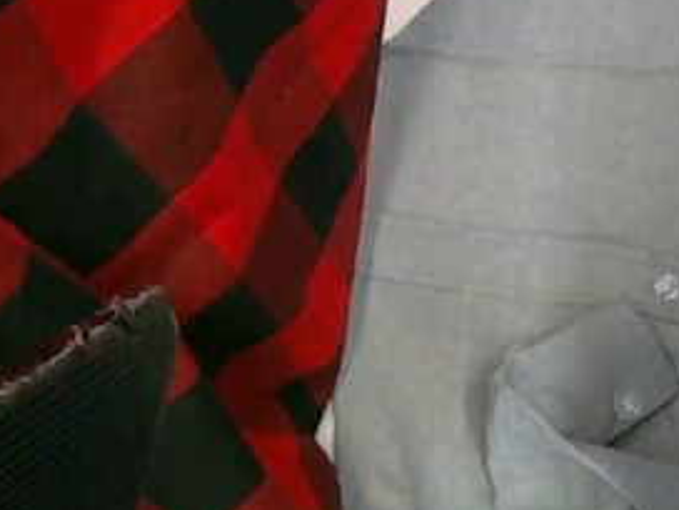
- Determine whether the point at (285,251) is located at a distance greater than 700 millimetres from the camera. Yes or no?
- no
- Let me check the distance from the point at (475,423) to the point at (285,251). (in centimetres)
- roughly 11.5 centimetres
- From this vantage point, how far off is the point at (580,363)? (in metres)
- roughly 0.391 metres
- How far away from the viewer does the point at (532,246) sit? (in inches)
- roughly 16.8 inches
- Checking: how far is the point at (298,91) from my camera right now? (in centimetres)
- roughly 33.8 centimetres
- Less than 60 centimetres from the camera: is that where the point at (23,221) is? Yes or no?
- yes
